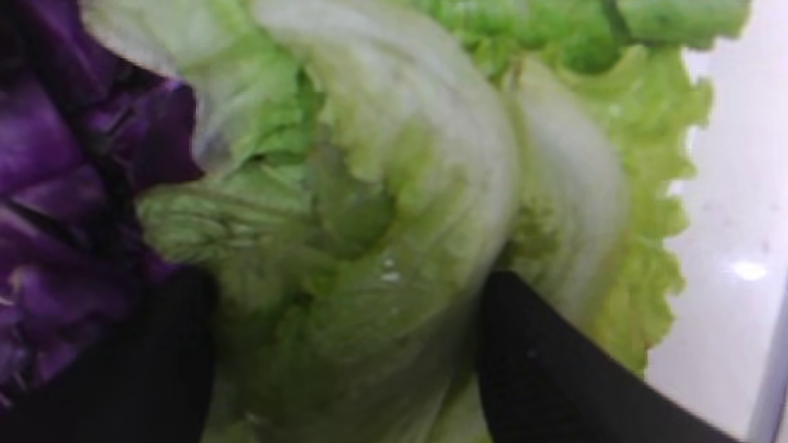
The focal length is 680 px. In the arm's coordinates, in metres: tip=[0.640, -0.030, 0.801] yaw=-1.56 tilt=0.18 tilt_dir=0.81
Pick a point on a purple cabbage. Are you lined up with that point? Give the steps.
Purple cabbage: at (32, 134)
Going straight down, the gripper lands at: (345, 325)
Offset right in the picture ~ -0.053 m
Offset up in the picture ~ 0.034 m
Picture right, in the arm's axes = (cos(yaw), sin(yaw)) = (cos(-1.56), sin(-1.56)) = (0.011, -1.000)
Picture up, in the arm's axes = (-sin(yaw), cos(yaw)) = (1.000, 0.011)
Move = offset right * picture right + offset up * picture up = -0.053 * (0.011, -1.000) + 0.034 * (1.000, 0.011) = (0.033, 0.053) m
Target = tip + move = (0.640, -0.030) + (0.033, 0.053) = (0.673, 0.023) m
Distance to move = sqrt(0.033**2 + 0.053**2) = 0.062 m
Lined up (within 0.02 m)? 0.062 >= 0.02, so no
